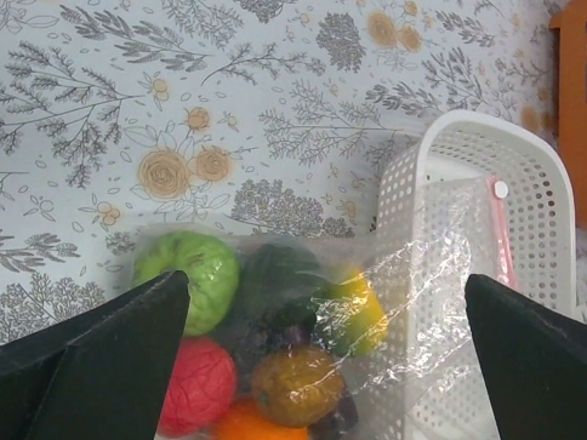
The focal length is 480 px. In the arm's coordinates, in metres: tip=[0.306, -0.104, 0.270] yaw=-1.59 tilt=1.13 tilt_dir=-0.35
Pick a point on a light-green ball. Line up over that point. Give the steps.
Light-green ball: at (203, 257)
Where the gripper would land: (136, 290)
Gap right in the picture ≈ 0.026 m
Gap up in the picture ≈ 0.021 m
Picture right, in the arm's axes = (cos(yaw), sin(yaw)) = (cos(-1.59), sin(-1.59)) = (-0.019, -1.000)
Picture up, in the arm's axes = (-sin(yaw), cos(yaw)) = (1.000, -0.019)
Move = gap right × picture right + gap up × picture up = 0.026 × (-0.019, -1.000) + 0.021 × (1.000, -0.019) = (0.021, -0.026) m
Goal = tip + move = (0.306, -0.104) + (0.021, -0.026) = (0.327, -0.130) m
Length of the move = √(0.021² + (-0.026)²) = 0.033 m
Lined up before the move (within 0.02 m)? 0.033 ≥ 0.02, so no
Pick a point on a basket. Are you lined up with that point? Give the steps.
Basket: at (467, 143)
Where the gripper would land: (136, 290)
Gap right in the picture ≈ 0.305 m
Gap up in the picture ≈ 0.155 m
Picture right, in the arm's axes = (cos(yaw), sin(yaw)) = (cos(-1.59), sin(-1.59)) = (-0.019, -1.000)
Picture up, in the arm's axes = (-sin(yaw), cos(yaw)) = (1.000, -0.019)
Move = gap right × picture right + gap up × picture up = 0.305 × (-0.019, -1.000) + 0.155 × (1.000, -0.019) = (0.149, -0.308) m
Goal = tip + move = (0.306, -0.104) + (0.149, -0.308) = (0.455, -0.412) m
Length of the move = √(0.149² + (-0.308)²) = 0.342 m
Lined up (within 0.02 m)? 0.342 ≥ 0.02, so no
